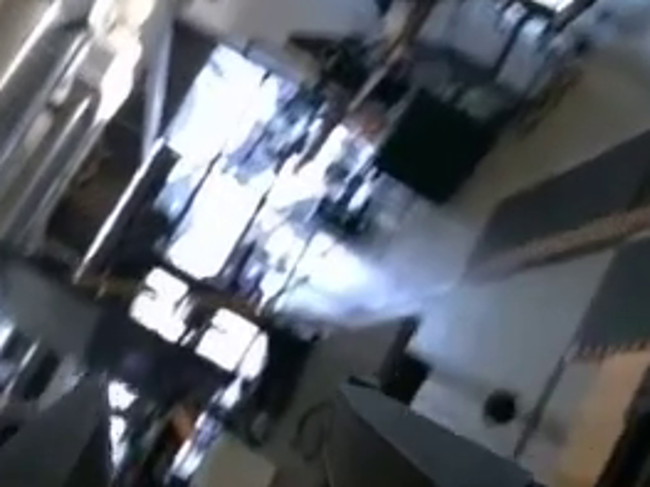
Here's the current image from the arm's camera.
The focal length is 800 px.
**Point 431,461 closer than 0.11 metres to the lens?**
Yep

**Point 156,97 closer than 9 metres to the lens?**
Yep

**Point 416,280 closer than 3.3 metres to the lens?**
Nope

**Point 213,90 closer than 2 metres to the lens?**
Nope

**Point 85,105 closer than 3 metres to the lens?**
Nope

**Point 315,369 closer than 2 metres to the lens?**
Yep

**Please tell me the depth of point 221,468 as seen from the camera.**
Approximately 1.20 metres

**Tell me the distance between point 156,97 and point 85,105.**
Approximately 0.46 metres

